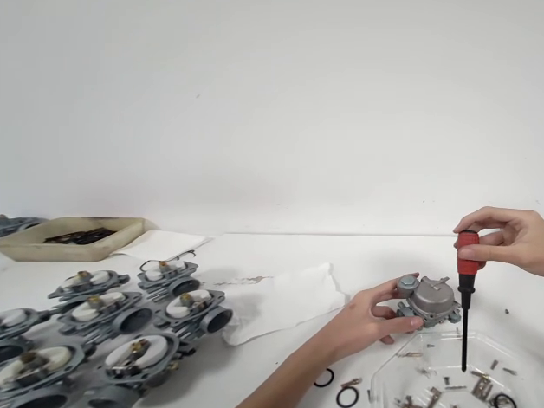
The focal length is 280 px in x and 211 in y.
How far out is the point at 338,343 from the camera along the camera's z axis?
0.305m

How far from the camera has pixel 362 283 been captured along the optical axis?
46.0cm

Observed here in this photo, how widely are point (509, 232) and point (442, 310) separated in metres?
0.151

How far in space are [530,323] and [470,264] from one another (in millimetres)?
218

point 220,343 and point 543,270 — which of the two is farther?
point 220,343

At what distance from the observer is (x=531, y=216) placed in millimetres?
199

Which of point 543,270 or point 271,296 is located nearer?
point 543,270

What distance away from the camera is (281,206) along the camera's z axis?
0.846 meters

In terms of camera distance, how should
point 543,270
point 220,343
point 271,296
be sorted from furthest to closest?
point 271,296
point 220,343
point 543,270

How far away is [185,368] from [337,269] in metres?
0.237

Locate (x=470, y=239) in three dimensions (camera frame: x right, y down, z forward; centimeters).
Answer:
(18.7, 5.2, 23.2)

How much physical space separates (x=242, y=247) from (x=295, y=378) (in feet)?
1.281

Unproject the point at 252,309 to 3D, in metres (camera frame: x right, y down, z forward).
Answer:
(-0.021, 0.203, 0.475)

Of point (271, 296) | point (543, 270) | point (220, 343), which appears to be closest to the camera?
point (543, 270)

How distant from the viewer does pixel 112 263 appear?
706mm

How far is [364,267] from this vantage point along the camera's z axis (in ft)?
1.623

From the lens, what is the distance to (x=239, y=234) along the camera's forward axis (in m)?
0.724

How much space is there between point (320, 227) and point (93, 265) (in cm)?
40.6

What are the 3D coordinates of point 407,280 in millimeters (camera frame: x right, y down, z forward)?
(159, 133, 327)

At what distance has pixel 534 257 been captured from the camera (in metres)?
0.186

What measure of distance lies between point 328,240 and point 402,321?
1.022ft

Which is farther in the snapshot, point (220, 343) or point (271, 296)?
point (271, 296)

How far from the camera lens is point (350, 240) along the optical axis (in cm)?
57.6
